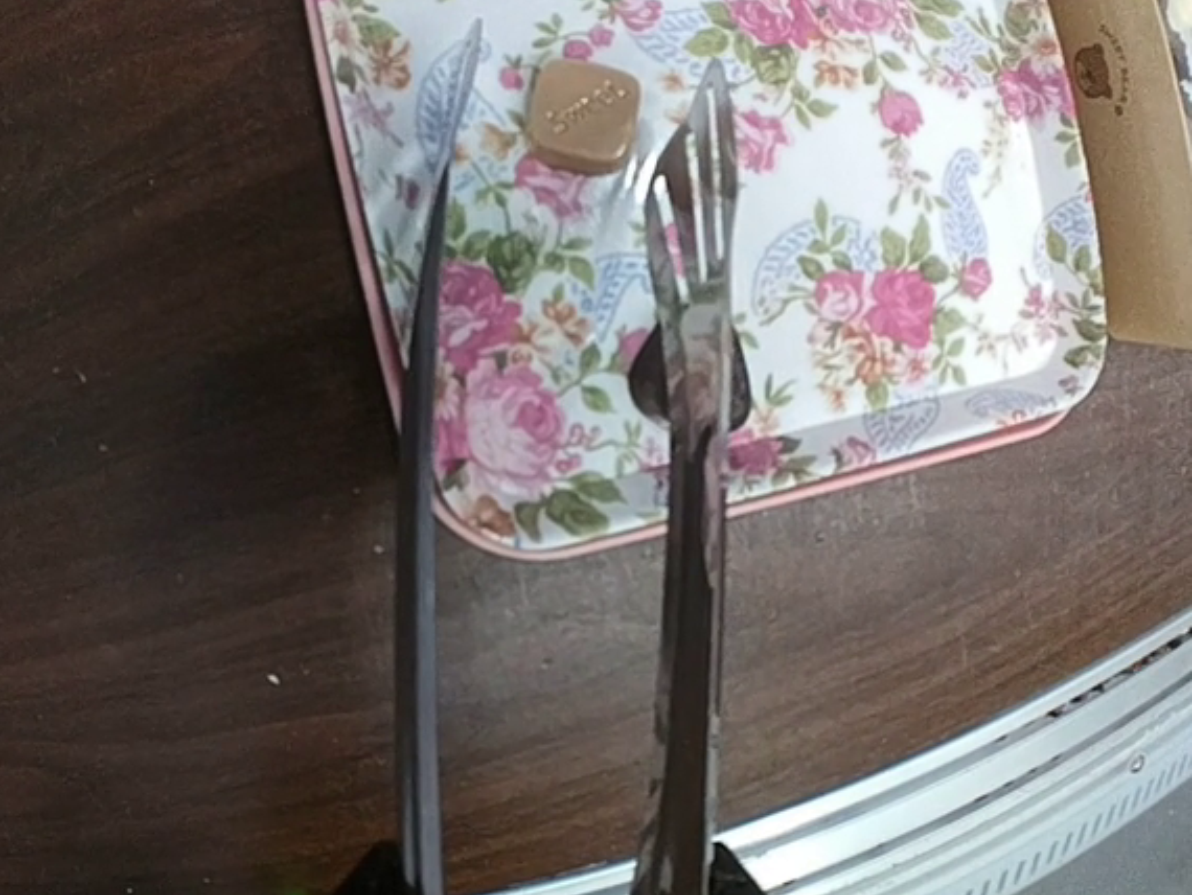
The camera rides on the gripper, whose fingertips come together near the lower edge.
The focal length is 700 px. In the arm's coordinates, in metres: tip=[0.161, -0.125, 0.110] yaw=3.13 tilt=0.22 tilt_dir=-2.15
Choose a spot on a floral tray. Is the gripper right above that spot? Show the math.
Floral tray: at (921, 293)
Going straight down, the gripper lands at: (504, 612)
Error right in the image ≈ 0.120 m
Error up in the image ≈ 0.092 m
Image right, in the arm's axes = (cos(yaw), sin(yaw)) = (cos(3.13), sin(3.13)) = (-1.000, 0.012)
Image up, in the arm's axes = (-sin(yaw), cos(yaw)) = (-0.012, -1.000)
Move = error right × image right + error up × image up = 0.120 × (-1.000, 0.012) + 0.092 × (-0.012, -1.000) = (-0.121, -0.091) m
New position = tip + move = (0.161, -0.125) + (-0.121, -0.091) = (0.040, -0.216) m
Length of the move = √((-0.121)² + (-0.091)²) = 0.151 m
Lined up (within 0.02 m)? 0.151 ≥ 0.02, so no
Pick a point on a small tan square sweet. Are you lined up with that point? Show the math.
Small tan square sweet: at (586, 103)
Going straight down, the gripper lands at: (504, 612)
Error right in the image ≈ 0.019 m
Error up in the image ≈ 0.131 m
Image right, in the arm's axes = (cos(yaw), sin(yaw)) = (cos(3.13), sin(3.13)) = (-1.000, 0.012)
Image up, in the arm's axes = (-sin(yaw), cos(yaw)) = (-0.012, -1.000)
Move = error right × image right + error up × image up = 0.019 × (-1.000, 0.012) + 0.131 × (-0.012, -1.000) = (-0.021, -0.131) m
New position = tip + move = (0.161, -0.125) + (-0.021, -0.131) = (0.140, -0.256) m
Length of the move = √((-0.021)² + (-0.131)²) = 0.133 m
Lined up (within 0.02 m)? 0.133 ≥ 0.02, so no
